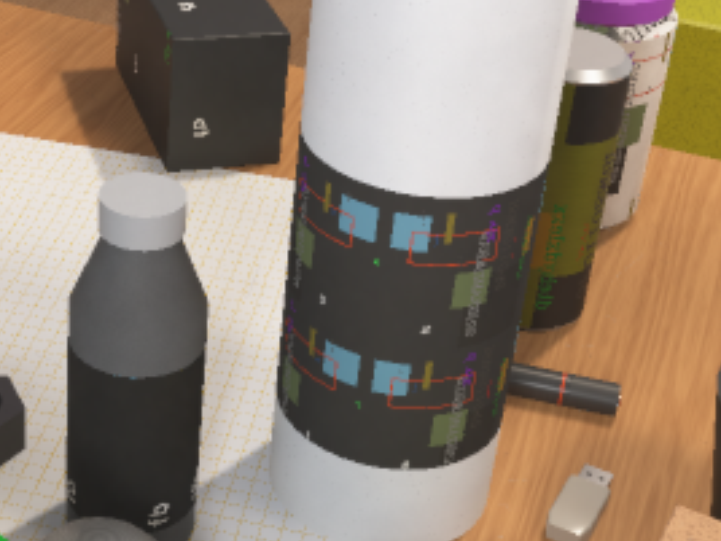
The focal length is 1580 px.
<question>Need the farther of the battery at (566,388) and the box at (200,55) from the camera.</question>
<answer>box</answer>
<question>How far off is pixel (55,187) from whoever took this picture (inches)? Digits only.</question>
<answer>31.7</answer>
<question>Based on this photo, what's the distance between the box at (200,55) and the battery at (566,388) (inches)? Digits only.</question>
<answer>10.1</answer>
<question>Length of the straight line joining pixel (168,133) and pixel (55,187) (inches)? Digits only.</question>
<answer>2.6</answer>
